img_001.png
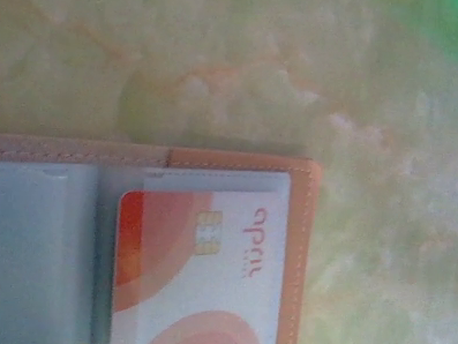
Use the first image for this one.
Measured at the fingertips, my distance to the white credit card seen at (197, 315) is 23mm.
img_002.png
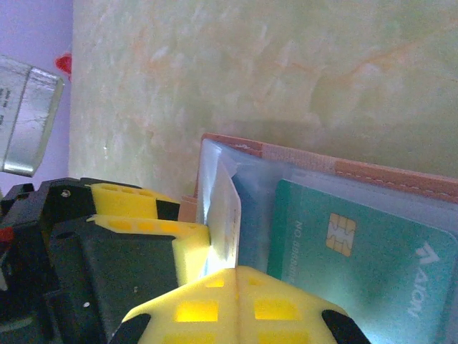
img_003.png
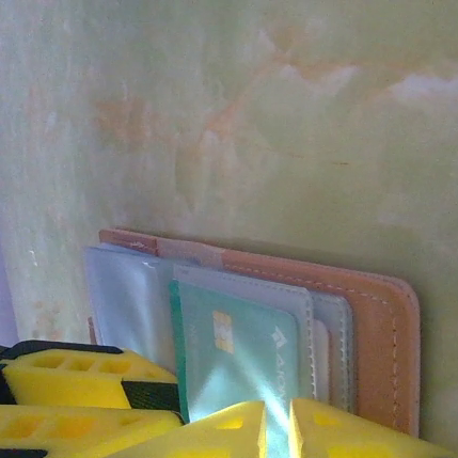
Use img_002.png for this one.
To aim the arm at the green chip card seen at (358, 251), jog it 39mm right and 12mm up.
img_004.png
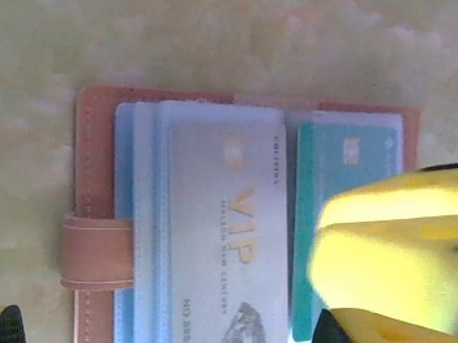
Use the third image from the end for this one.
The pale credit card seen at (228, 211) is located 36mm from the end effector's fingertips.
